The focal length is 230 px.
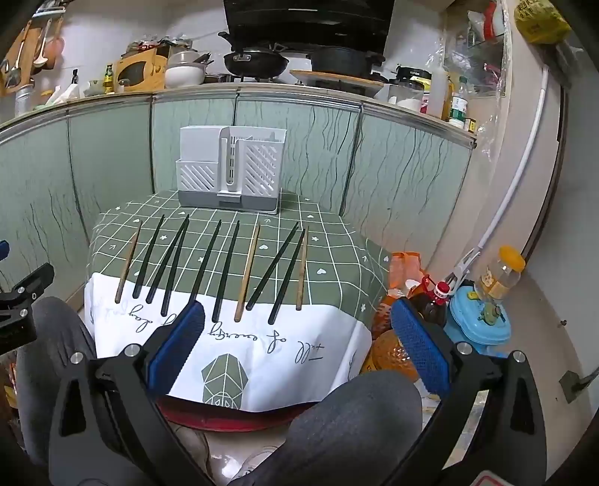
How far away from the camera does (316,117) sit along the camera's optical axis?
70.3cm

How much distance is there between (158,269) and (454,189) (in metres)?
0.923

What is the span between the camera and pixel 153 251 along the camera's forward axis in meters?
0.343

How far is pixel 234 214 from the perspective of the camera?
1.618 ft

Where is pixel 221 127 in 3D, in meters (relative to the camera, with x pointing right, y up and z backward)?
(-0.165, 0.244, -0.443)

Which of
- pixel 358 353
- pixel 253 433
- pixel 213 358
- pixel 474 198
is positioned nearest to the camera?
pixel 213 358

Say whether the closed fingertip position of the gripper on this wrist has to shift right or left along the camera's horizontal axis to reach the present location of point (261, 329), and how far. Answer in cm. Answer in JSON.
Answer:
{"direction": "left", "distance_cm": 4.3}

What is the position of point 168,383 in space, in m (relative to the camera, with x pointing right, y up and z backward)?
(-0.048, -0.054, -0.063)

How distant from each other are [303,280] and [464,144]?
0.765 m

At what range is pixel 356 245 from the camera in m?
0.445

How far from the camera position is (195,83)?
741mm

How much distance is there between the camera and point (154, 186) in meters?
0.969

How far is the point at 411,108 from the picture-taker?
25.23 inches

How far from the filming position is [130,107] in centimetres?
64.7

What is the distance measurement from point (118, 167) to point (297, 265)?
0.885 meters

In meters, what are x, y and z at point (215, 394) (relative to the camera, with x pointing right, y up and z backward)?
(-0.079, -0.150, -0.174)

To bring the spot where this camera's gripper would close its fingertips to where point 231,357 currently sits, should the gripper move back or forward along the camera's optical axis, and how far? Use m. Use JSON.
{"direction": "forward", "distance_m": 0.086}

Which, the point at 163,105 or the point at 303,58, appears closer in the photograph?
the point at 163,105

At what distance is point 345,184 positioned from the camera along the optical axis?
79.9 centimetres

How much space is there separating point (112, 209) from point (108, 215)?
2.9 cm

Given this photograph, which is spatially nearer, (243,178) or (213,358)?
(213,358)

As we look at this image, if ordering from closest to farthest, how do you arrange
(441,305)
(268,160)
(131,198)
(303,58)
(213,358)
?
(213,358), (268,160), (441,305), (131,198), (303,58)

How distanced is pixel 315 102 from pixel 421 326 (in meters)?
0.775

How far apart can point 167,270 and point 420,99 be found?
2.984ft

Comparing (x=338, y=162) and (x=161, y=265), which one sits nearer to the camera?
(x=161, y=265)

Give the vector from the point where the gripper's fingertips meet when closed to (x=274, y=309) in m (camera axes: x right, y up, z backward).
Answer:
(-0.030, -0.054, -0.159)

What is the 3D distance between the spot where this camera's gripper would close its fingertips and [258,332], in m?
0.151
